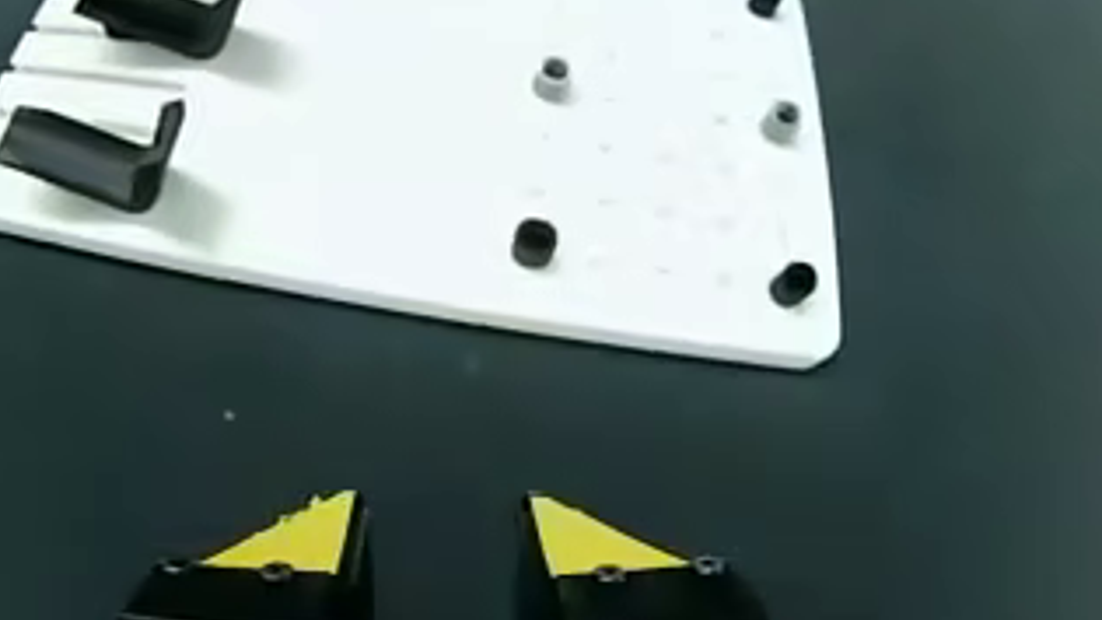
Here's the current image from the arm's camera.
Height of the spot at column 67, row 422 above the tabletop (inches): 0.0
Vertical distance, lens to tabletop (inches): 7.9
